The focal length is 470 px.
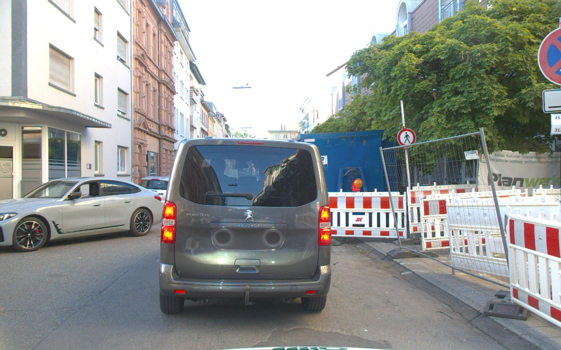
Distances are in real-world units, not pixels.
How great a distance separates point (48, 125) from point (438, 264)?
1338 centimetres

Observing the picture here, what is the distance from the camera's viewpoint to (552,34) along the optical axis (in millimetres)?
4923

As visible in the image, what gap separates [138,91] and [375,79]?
58.1ft

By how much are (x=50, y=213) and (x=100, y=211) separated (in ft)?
4.03

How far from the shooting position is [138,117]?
89.6 ft

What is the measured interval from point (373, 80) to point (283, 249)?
30.4ft

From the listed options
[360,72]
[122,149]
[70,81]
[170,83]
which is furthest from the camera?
[170,83]

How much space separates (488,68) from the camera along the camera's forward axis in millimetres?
9363

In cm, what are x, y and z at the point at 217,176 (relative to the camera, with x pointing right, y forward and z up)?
(-69, 481, -4)

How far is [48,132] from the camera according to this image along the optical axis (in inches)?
617

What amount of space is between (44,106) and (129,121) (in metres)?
10.4

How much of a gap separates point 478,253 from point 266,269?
137 inches

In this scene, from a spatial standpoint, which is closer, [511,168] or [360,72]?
[511,168]

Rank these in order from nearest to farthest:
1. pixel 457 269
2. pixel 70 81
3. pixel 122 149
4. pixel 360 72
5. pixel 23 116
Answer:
1. pixel 457 269
2. pixel 360 72
3. pixel 23 116
4. pixel 70 81
5. pixel 122 149

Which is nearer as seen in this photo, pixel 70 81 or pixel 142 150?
pixel 70 81

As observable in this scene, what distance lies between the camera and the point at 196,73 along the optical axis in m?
53.2

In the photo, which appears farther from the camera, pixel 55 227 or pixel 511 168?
pixel 511 168

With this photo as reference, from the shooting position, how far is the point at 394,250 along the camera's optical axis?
29.6 ft

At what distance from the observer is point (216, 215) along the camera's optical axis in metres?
4.72

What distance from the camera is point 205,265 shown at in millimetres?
4702

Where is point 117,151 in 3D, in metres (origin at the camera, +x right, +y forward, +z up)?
(-8.38, 23.62, 0.97)

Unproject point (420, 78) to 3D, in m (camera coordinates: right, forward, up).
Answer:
(3.42, 11.94, 2.26)

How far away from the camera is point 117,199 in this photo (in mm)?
11274
